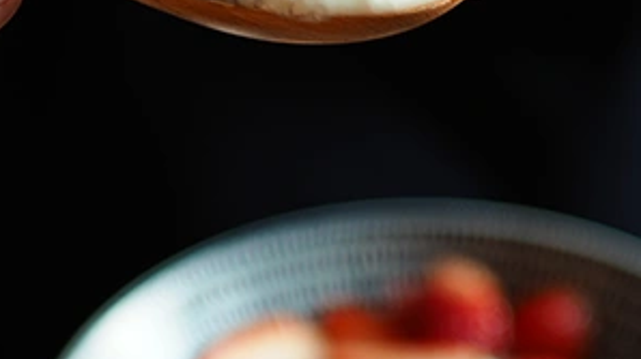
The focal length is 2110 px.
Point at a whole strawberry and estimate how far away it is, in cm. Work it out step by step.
Position in the image: (459, 306)
Endpoints: (405, 302), (510, 312)
Size in pixels = sqrt((510 - 405)^2 + (312 - 302)^2) = 105 px
True size: about 2.7 cm
Depth = focal length * true size / size in pixels = 2110 * 2.7 / 105 = 54.3 cm
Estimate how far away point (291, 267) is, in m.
0.557
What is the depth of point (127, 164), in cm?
61.1
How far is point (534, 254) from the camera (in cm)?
55.7
